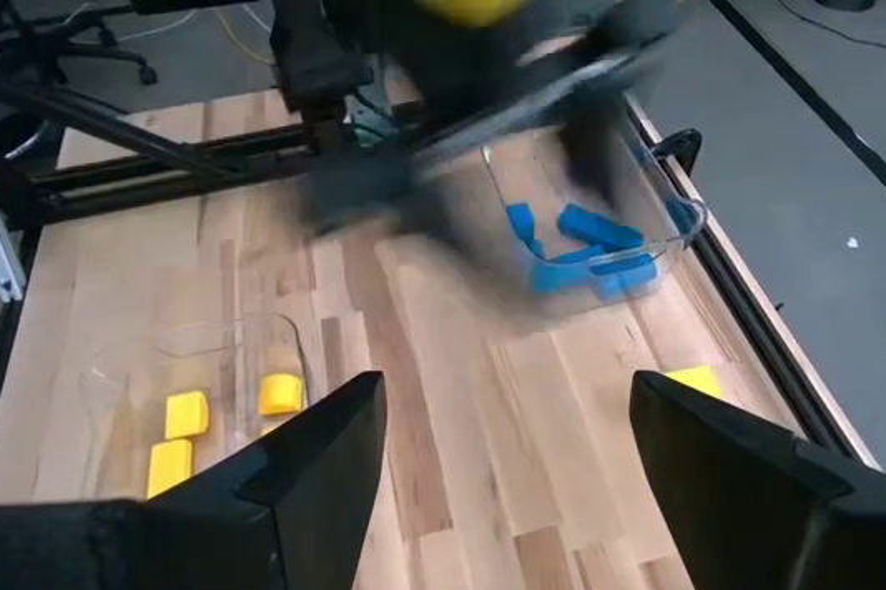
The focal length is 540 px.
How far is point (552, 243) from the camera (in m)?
0.602
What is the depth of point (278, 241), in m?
0.618
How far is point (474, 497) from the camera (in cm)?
45.6
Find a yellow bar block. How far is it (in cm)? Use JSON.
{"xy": [281, 384], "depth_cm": 49.3}
